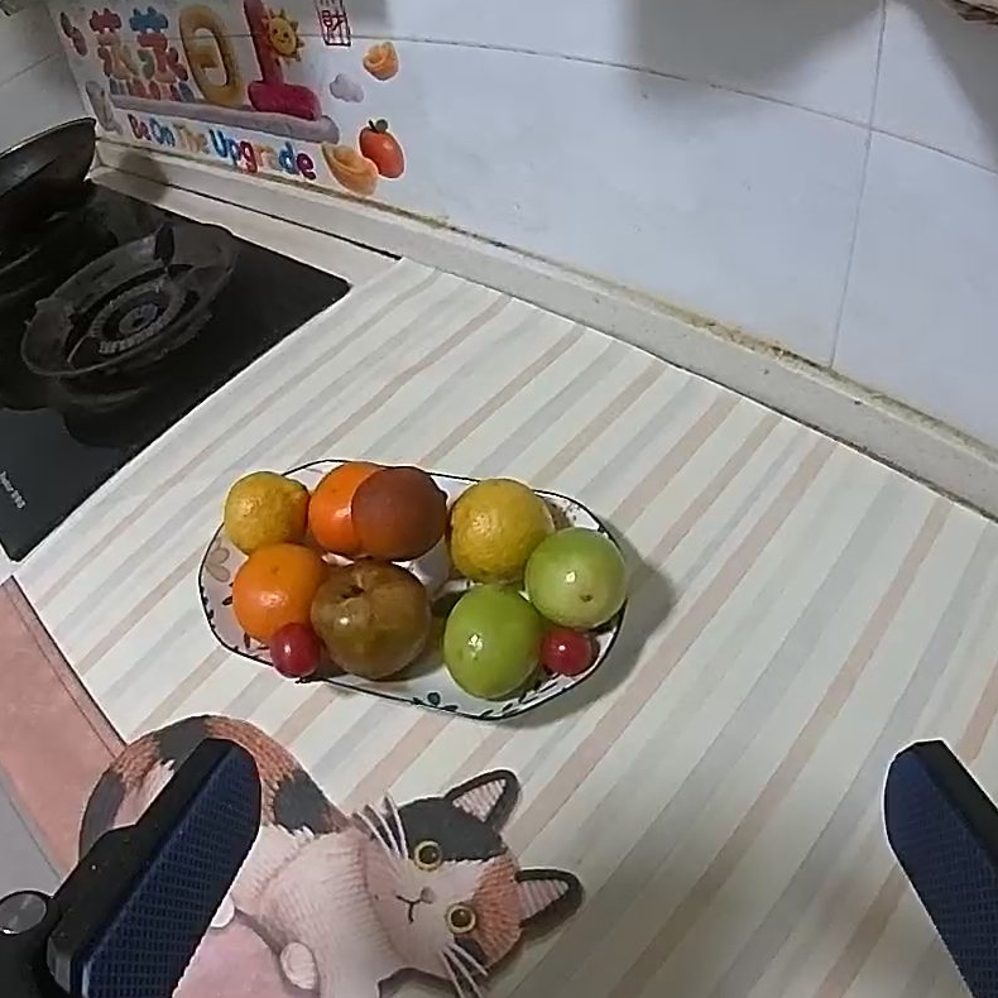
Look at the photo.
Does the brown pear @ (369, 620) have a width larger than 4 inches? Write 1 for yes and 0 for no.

0

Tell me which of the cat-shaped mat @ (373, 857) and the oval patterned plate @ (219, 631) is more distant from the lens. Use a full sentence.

Of the cat-shaped mat @ (373, 857) and the oval patterned plate @ (219, 631), the more distant from the viewpoint is the oval patterned plate.

